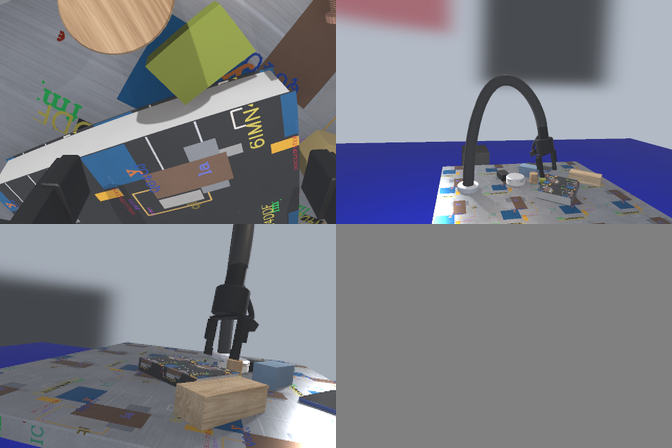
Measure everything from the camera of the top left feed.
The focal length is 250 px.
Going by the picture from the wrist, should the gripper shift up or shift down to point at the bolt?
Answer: The answer is up.
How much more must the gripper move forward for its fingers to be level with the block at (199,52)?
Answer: 3.5 cm along the approach axis.
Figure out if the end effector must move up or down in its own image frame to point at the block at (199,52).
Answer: Move up in the image.
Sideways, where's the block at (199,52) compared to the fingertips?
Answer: 0.2 cm right, approximately.
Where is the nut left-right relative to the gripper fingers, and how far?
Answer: Roughly 8.4 cm right.
